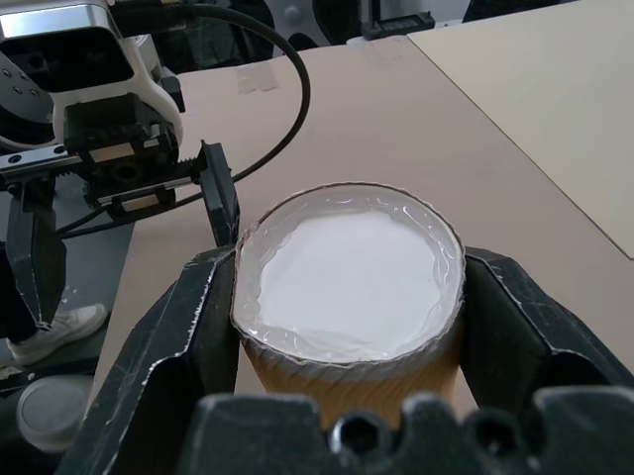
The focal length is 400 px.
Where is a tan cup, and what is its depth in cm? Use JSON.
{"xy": [374, 386], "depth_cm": 7.4}
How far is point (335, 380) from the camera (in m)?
0.074
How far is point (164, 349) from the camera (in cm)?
6.1
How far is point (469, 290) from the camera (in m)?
0.086
